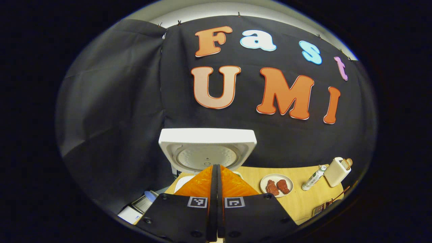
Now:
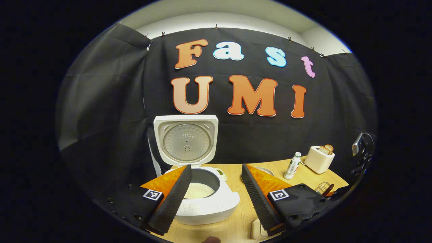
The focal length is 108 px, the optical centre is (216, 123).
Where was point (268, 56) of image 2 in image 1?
[302, 50]
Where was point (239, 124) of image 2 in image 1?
[268, 125]
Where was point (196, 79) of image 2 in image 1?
[221, 69]
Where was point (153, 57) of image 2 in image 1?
[169, 45]
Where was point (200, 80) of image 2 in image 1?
[226, 70]
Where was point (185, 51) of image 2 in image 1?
[206, 38]
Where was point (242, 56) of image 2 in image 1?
[274, 46]
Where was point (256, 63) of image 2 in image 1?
[291, 56]
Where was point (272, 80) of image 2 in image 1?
[309, 78]
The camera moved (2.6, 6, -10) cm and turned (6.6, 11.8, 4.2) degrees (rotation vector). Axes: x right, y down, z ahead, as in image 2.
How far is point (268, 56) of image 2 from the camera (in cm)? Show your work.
In image 1: (302, 50)
Lens distortion: too large to triangulate
Depth by eye ≈ 62.5 cm
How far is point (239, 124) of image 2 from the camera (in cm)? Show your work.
In image 1: (268, 125)
Lens distortion: too large to triangulate
Depth by eye ≈ 74.6 cm
